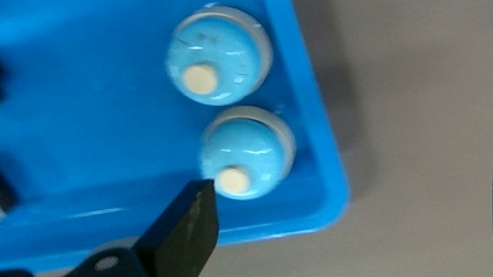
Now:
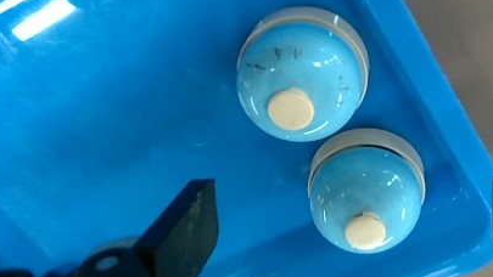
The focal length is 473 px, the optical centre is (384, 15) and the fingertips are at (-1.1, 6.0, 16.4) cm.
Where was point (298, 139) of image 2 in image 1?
[202, 101]
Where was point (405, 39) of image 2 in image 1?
[293, 51]
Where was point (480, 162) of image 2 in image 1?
[329, 152]
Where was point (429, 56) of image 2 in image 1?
[306, 67]
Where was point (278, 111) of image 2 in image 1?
[191, 78]
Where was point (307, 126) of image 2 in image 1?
[209, 94]
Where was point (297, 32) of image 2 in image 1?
[220, 26]
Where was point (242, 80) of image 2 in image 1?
[171, 50]
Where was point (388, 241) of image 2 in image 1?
[251, 193]
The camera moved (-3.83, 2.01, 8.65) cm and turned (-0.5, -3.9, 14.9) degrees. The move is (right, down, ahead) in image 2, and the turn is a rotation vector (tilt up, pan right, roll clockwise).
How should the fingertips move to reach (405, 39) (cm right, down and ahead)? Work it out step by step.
Same point in image 1: (293, 51)
Lens distortion: small
Corrected for the turn = (293, 51) rotated by (0.5, 3.9, -14.9) degrees = (337, 64)
Disparity in x = 337 - 405 = -68 px
Pixels from centre = 337 - 384 = -47 px
Depth = (focal length × move right - pixels from centre × move ahead) / disparity = (473 × (-3.83) - (-47) × 8.65) / (-68) = (-1811.59 - (-406.55)) / (-68) = -1405.04 / (-68) = 20.7 cm
Right of the camera = (x - centre x) × depth / focal length = (405 - 384) × 20.7 / 473 = 0.9 cm
Down from the camera = (y - centre y) × depth / focal length = (39 - 15) × 20.7 / 473 = 1.1 cm
From the fingertips = (right, down, depth) - fingertips = (0.9, 1.1, 20.7) - (-1.1, 6.0, 16.4) = (2.0, -4.9, 4.3) cm
Between the fingers? no
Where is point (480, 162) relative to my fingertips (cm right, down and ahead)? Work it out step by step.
Same point in image 1: (329, 152)
Lens distortion: small
Corrected for the turn = (329, 152) rotated by (0.5, 3.9, -14.9) degrees = (397, 153)
Disparity in x = 397 - 480 = -83 px
Pixels from centre = 397 - 384 = 13 px
Depth = (focal length × move right - pixels from centre × move ahead) / disparity = (473 × (-3.83) - 13 × 8.65) / (-83) = (-1811.59 - 112.45) / (-83) = -1924.04 / (-83) = 23.2 cm
Right of the camera = (x - centre x) × depth / focal length = (480 - 384) × 23.2 / 473 = 4.7 cm
Down from the camera = (y - centre y) × depth / focal length = (162 - 15) × 23.2 / 473 = 7.2 cm
From the fingertips = (right, down, depth) - fingertips = (4.7, 7.2, 23.2) - (-1.1, 6.0, 16.4) = (5.8, 1.2, 6.8) cm
Between the fingers? no
